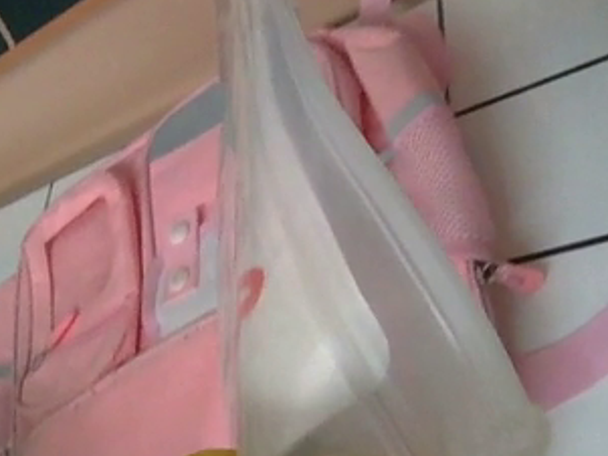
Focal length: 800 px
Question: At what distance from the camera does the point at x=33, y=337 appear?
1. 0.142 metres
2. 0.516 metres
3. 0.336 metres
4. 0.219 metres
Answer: 2. 0.516 metres

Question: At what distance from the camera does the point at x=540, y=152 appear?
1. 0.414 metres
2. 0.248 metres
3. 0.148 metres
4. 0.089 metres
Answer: 1. 0.414 metres

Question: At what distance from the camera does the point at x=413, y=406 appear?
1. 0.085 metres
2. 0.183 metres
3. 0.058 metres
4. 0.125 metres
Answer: 1. 0.085 metres

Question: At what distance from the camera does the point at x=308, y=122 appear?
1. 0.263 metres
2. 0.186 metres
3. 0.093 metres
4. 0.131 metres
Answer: 3. 0.093 metres

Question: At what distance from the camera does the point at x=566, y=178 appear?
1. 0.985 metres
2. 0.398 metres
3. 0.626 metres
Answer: 2. 0.398 metres

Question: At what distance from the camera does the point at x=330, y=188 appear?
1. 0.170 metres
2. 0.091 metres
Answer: 2. 0.091 metres

